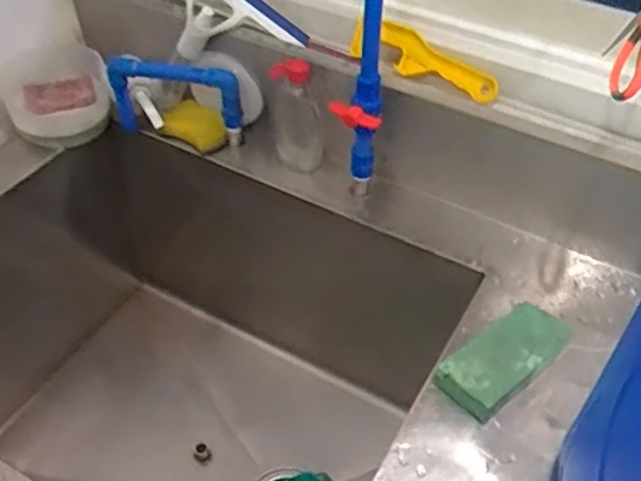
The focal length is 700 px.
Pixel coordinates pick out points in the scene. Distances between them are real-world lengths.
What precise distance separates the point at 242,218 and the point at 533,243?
53.6cm

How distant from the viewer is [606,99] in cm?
81.4

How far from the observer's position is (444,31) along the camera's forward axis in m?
0.900

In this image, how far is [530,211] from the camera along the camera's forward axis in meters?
0.862

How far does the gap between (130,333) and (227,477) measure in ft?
1.026

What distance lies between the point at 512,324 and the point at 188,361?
629 millimetres

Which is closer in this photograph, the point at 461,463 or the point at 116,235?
the point at 461,463

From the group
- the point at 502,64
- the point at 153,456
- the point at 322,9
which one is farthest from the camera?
the point at 153,456

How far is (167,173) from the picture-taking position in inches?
43.06

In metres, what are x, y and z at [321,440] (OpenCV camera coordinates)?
(0.002, 0.310, 1.081)

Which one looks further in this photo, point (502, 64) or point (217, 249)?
point (217, 249)

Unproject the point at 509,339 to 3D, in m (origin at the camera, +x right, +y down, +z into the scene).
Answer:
(0.200, 0.105, 0.735)

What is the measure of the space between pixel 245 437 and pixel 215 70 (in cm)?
56.8

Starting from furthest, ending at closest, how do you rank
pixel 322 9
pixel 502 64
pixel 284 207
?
pixel 284 207, pixel 322 9, pixel 502 64

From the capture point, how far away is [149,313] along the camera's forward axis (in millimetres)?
1243

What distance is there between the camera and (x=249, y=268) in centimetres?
132.6

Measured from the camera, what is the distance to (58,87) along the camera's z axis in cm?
97.9

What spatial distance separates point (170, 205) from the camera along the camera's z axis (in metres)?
1.172

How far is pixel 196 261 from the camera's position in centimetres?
130.3

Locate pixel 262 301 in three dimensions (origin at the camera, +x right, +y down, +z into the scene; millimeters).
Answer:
(-115, 121, 1390)

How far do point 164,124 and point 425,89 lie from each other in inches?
14.83

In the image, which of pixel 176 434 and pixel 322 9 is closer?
pixel 322 9

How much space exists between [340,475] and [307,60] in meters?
0.611
